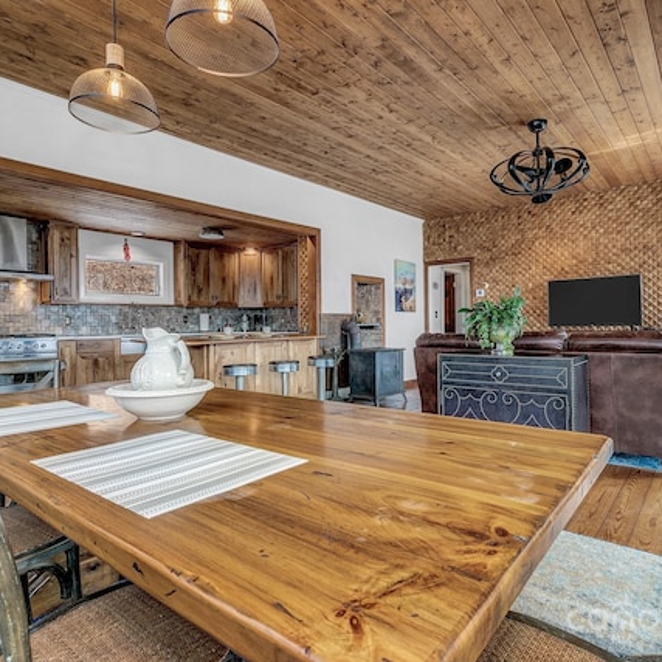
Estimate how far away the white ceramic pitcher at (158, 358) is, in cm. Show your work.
Edge pixels: (130, 372), (194, 372)
Real size ≈ 19.2 cm
Size in pixels = 194 - 130 = 64 px
Focal length ≈ 470 px
Depth = focal length × real size / size in pixels = 470 × 19.2 / 64 = 141.0 cm
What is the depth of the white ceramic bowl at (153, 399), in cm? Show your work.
Edge pixels: (105, 393), (214, 386)
Real size ≈ 30.9 cm
Size in pixels = √((214 - 105)² + (393 - 386)²) = 109 px
Depth = focal length × real size / size in pixels = 470 × 30.9 / 109 = 133.2 cm
